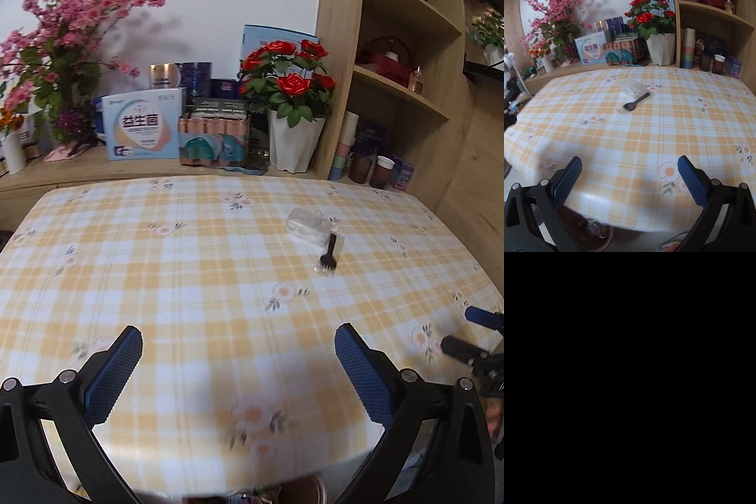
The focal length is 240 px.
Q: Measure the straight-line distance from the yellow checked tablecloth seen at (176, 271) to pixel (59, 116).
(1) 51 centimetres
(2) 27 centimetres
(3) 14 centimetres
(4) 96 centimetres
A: (4)
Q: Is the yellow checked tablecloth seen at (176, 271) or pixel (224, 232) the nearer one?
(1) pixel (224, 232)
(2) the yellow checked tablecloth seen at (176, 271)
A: (2)
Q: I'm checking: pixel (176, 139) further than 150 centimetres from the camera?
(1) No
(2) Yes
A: (1)
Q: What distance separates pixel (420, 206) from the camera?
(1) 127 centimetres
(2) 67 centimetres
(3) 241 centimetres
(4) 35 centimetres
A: (2)
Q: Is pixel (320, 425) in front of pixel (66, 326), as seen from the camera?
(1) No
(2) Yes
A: (2)
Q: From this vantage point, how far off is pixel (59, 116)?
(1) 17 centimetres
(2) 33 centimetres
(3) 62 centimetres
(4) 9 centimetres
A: (3)
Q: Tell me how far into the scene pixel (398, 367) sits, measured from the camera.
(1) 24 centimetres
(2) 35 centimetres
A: (1)
